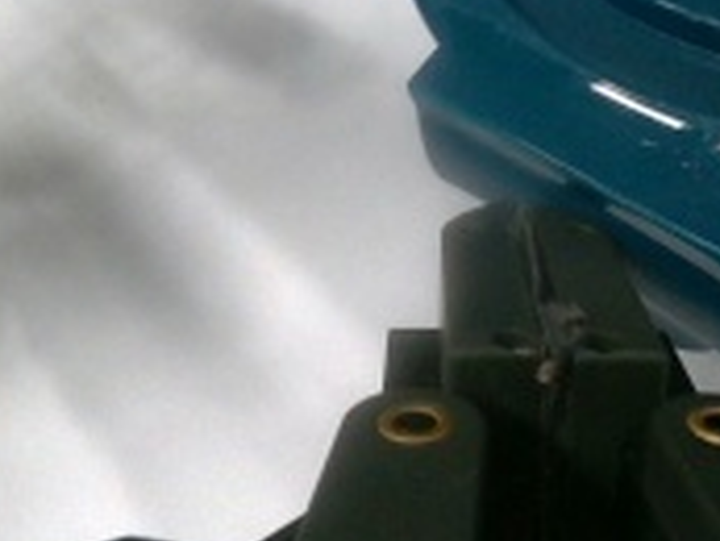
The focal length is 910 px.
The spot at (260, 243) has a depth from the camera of 22 centimetres.
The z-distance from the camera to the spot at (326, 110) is 24 centimetres.
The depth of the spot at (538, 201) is 10 centimetres.
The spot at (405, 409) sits 7 centimetres from the camera.
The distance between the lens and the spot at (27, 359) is 23 centimetres.
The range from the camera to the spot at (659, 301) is 9 centimetres.
